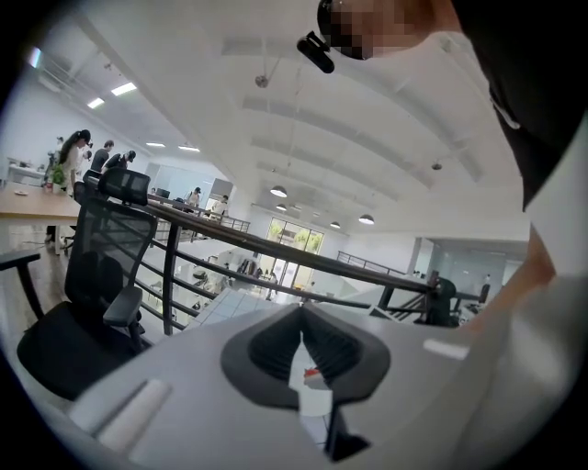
[request] Distance between the surface at 257,149 and the surface at 320,107 please
[reply] The segment joining the surface at 257,149 and the surface at 320,107 has a length of 2.50m.
[request] In three-dimensional space, how far apart are the surface at 291,204 and the surface at 256,153?
[reply] The surface at 256,153 lies at a distance from the surface at 291,204 of about 2.82m.
[request] Give an estimate of the distance between the surface at 389,249 and the surface at 395,176.
[reply] distance from the surface at 389,249 to the surface at 395,176 is roughly 2.57m
[request] What is the depth value of the surface at 395,176?
[reply] In camera coordinates, the surface at 395,176 has a depth of 3.37m.
[request] I want to know how far the surface at 291,204 is from the camera.
[reply] The distance between the lens and the surface at 291,204 is 6.47m.
[request] distance camera the surface at 405,204
[reply] The surface at 405,204 sits 4.23m from the camera.
